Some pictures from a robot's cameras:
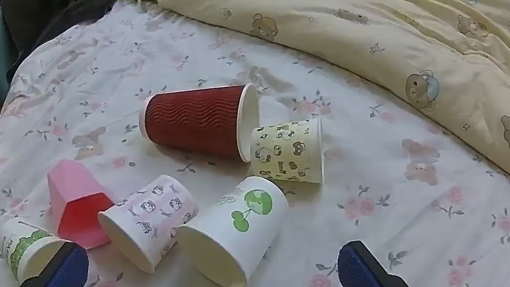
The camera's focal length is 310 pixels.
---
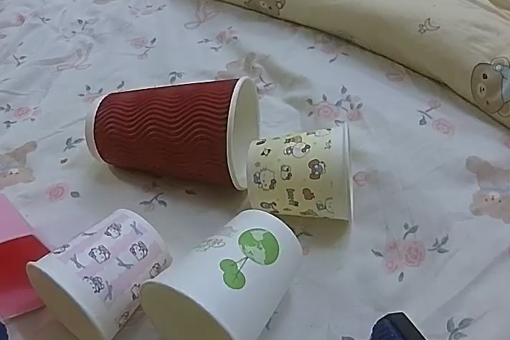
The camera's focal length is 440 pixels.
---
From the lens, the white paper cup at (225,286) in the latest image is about 217 millimetres away.
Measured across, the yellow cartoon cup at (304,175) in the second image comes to 69 millimetres.
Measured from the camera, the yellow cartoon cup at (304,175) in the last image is 280 millimetres away.
